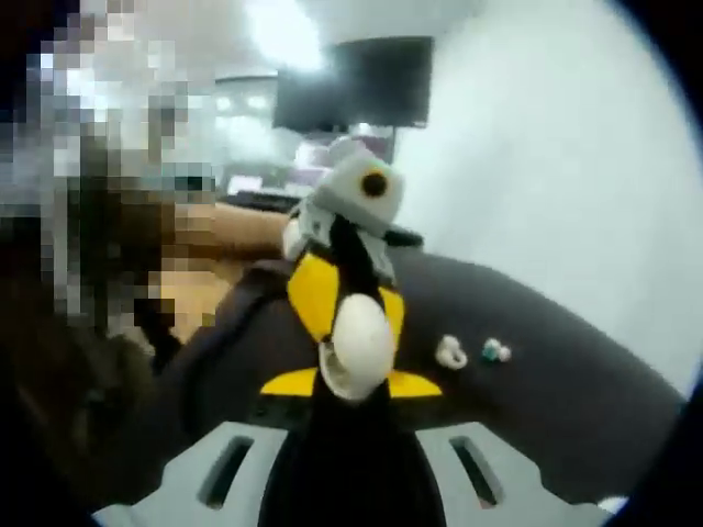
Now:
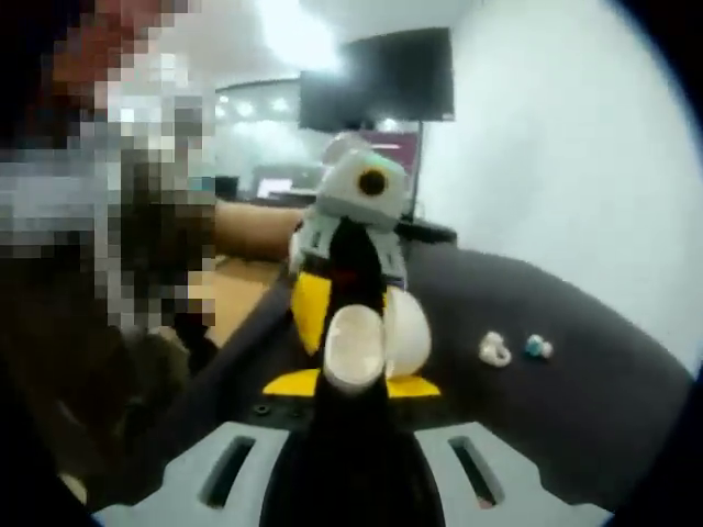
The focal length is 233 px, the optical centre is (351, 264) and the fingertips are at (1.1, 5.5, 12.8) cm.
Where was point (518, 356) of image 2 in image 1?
[474, 359]
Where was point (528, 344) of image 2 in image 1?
[485, 348]
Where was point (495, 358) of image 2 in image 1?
[451, 361]
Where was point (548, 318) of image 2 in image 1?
[508, 323]
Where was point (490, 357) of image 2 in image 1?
[445, 360]
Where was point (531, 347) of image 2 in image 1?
[487, 351]
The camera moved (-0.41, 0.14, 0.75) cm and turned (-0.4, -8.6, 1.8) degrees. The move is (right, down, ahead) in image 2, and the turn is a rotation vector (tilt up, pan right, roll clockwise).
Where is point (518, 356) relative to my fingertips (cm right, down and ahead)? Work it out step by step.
In image 1: (474, 359)
Lens distortion: too large to triangulate
Estimated depth ≈ 15.0 cm
Right of the camera ≈ 14.2 cm
Down from the camera ≈ 7.8 cm
Offset = (right, down, depth) − fingertips = (14.2, 7.8, 15.0) − (1.1, 5.5, 12.8) = (13.1, 2.3, 2.2) cm
Between the fingers? no
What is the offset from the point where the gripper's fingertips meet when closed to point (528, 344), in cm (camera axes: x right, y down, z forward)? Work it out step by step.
In image 1: (485, 348)
Lens distortion: too large to triangulate
Estimated depth ≈ 15.3 cm
Right of the camera ≈ 15.7 cm
Down from the camera ≈ 7.0 cm
Offset = (right, down, depth) − fingertips = (15.7, 7.0, 15.3) − (1.1, 5.5, 12.8) = (14.6, 1.5, 2.5) cm
Between the fingers? no
